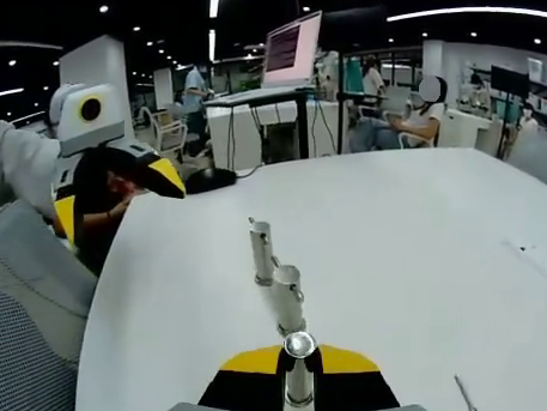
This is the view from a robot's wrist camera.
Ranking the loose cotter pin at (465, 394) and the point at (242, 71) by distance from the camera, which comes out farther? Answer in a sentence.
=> Of the loose cotter pin at (465, 394) and the point at (242, 71), the camera is farther from the point at (242, 71).
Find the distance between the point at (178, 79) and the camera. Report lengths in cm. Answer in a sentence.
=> From the lens, the point at (178, 79) is about 499.7 centimeters away.
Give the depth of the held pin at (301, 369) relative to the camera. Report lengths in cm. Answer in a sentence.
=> Relative to the camera, the held pin at (301, 369) sits at a depth of 9.8 centimeters.
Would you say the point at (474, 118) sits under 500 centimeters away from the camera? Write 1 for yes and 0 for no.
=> 1
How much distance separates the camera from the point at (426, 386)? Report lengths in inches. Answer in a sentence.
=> In this image, the depth of the point at (426, 386) is roughly 5.0 inches.
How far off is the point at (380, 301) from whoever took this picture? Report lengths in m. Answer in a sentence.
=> The range from the camera to the point at (380, 301) is 0.212 meters.
